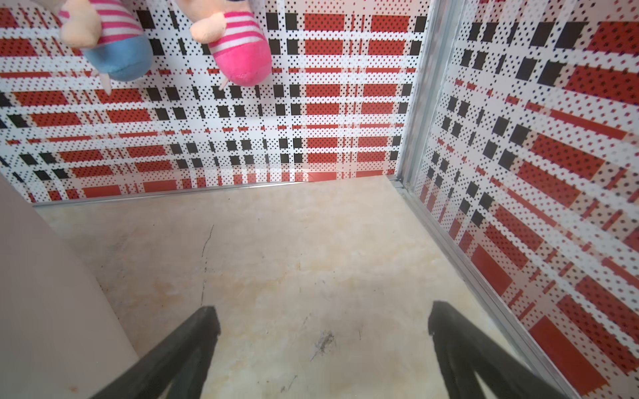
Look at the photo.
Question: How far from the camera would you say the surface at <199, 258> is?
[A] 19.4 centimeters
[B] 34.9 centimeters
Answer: B

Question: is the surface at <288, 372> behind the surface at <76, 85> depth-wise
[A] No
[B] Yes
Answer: A

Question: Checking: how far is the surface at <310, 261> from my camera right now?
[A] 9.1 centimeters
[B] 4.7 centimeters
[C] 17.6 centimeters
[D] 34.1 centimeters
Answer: D

